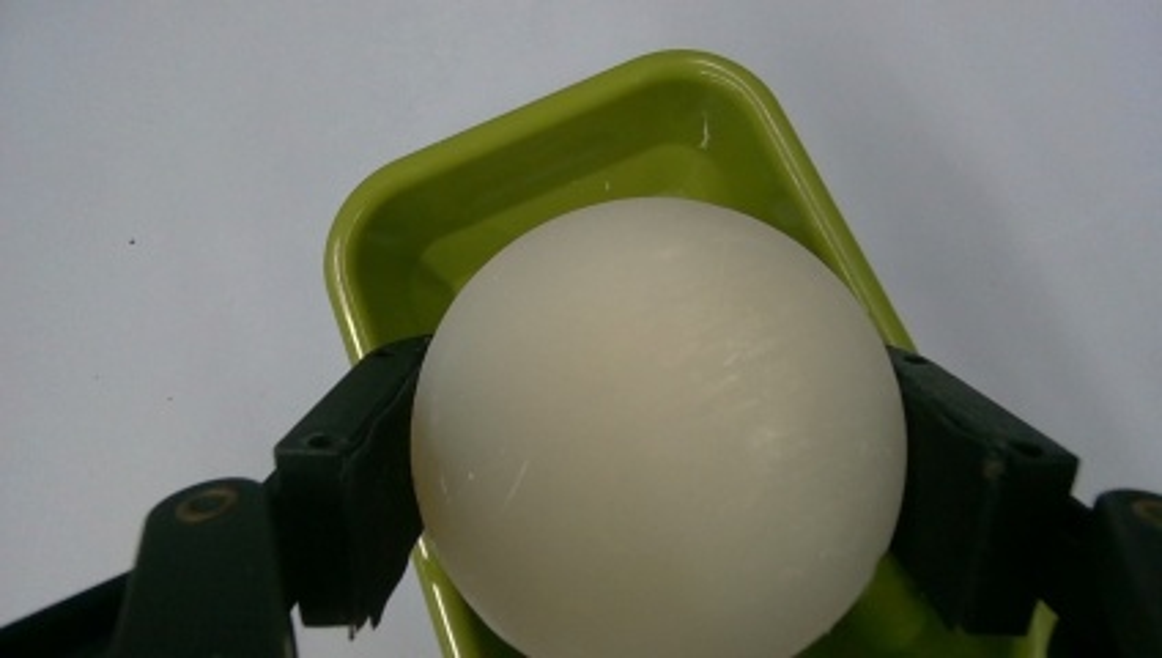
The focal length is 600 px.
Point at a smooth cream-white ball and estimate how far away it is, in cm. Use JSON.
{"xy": [659, 418], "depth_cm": 7.0}
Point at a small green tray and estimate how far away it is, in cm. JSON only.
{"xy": [667, 130], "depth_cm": 12.6}
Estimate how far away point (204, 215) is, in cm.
16.1
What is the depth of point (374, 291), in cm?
11.6
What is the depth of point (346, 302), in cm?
11.2
